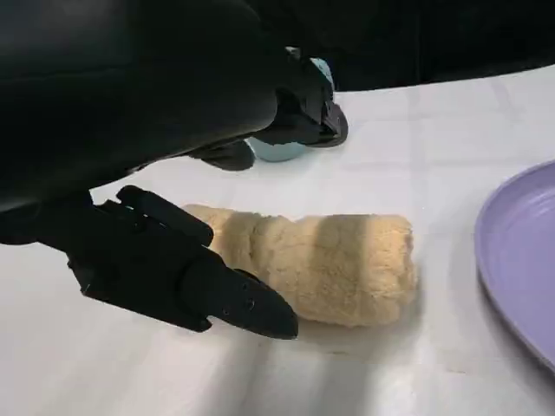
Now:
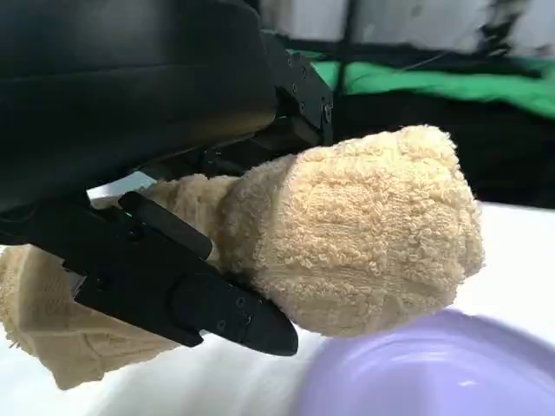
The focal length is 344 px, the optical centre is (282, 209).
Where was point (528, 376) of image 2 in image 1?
out of view
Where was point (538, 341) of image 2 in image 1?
out of view
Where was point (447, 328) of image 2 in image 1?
out of view
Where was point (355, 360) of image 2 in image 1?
[520, 214]
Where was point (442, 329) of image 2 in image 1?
out of view
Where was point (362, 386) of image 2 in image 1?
[532, 235]
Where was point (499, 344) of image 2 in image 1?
out of view
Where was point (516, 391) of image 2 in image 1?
out of view
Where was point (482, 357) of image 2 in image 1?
out of view
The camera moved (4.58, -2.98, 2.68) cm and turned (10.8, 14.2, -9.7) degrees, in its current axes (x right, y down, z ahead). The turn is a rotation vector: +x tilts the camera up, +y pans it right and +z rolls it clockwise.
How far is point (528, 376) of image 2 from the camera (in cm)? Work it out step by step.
In image 1: out of view, so can't triangulate
Estimated depth ≈ 22.1 cm
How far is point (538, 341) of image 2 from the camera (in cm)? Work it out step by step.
In image 1: out of view, so can't triangulate
Estimated depth ≈ 23.1 cm
